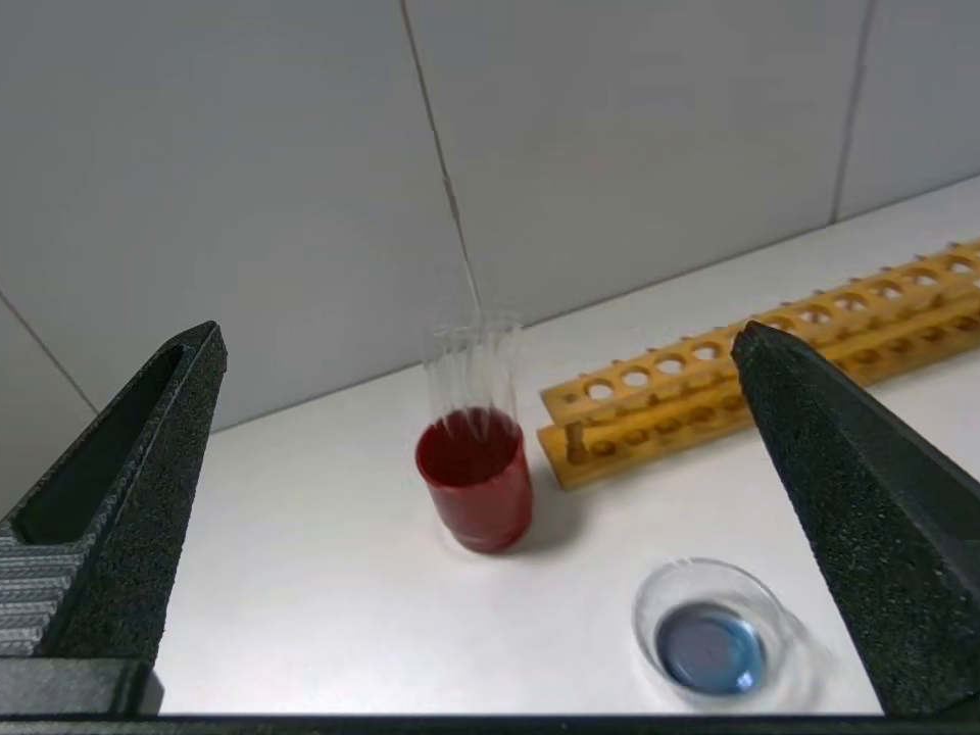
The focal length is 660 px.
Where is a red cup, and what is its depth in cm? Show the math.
Location: (477, 440)
Edges: (463, 411), (487, 551)
Apparent size = √((487 − 463)² + (551 − 411)²) = 142 px
True size ≈ 11.3 cm
Distance = focal length × true size / apparent size = 660 × 11.3 / 142 = 52.5 cm
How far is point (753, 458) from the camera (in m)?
0.521
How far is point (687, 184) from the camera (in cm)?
64.2
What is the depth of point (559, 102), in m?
0.567
